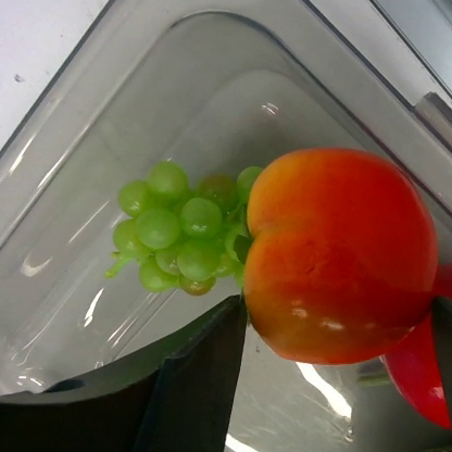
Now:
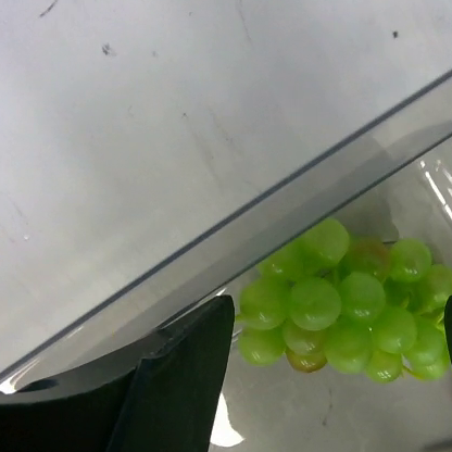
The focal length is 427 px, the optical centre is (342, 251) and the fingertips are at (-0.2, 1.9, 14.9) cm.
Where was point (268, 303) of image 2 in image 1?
[130, 234]
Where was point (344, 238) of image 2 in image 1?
[175, 173]
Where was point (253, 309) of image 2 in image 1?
[124, 241]
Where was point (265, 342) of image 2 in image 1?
[151, 270]
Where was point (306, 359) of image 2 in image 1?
[197, 281]
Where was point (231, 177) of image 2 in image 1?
[128, 154]
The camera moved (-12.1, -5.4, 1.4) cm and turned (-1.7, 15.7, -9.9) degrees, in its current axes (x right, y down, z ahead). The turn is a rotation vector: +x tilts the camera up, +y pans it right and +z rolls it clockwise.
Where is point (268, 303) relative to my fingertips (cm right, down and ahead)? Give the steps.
In image 1: (130, 234)
Lens distortion: small
Corrected for the turn = (130, 234) rotated by (1.7, -15.7, 9.9) degrees = (-35, 161)
Disparity in x = -35 − 268 = -303 px
Pixels from centre = -35 − 342 = -377 px
Depth = (focal length × move right − pixels from centre × move ahead) ÷ disparity = (427 × (-12.1) − (-377) × 1.4) ÷ (-303) = (-5166.7 − (-527.8)) ÷ (-303) = -4638.9 ÷ (-303) = 15.3 cm
Right of the camera = (x − centre x) × depth ÷ focal length = (268 − 342) × 15.3 ÷ 427 = -2.7 cm
Down from the camera = (y − centre y) × depth ÷ focal length = (303 − 251) × 15.3 ÷ 427 = 1.9 cm
Offset = (right, down, depth) − fingertips = (-2.7, 1.9, 15.3) − (-0.2, 1.9, 14.9) = (-2.5, 0.0, 0.4) cm
Between the fingers? maybe
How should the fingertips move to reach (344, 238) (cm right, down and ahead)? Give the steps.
In image 1: (175, 173)
Lens distortion: small
Corrected for the turn = (175, 173) rotated by (1.7, -15.7, 9.9) degrees = (40, 103)
Disparity in x = 40 − 344 = -304 px
Pixels from centre = 40 − 342 = -302 px
Depth = (focal length × move right − pixels from centre × move ahead) ÷ disparity = (427 × (-12.1) − (-302) × 1.4) ÷ (-304) = (-5166.7 − (-422.8)) ÷ (-304) = -4743.9 ÷ (-304) = 15.6 cm
Right of the camera = (x − centre x) × depth ÷ focal length = (344 − 342) × 15.6 ÷ 427 = 0.1 cm
Down from the camera = (y − centre y) × depth ÷ focal length = (238 − 251) × 15.6 ÷ 427 = -0.5 cm
Offset = (right, down, depth) − fingertips = (0.1, -0.5, 15.6) − (-0.2, 1.9, 14.9) = (0.3, -2.4, 0.7) cm
Between the fingers? no
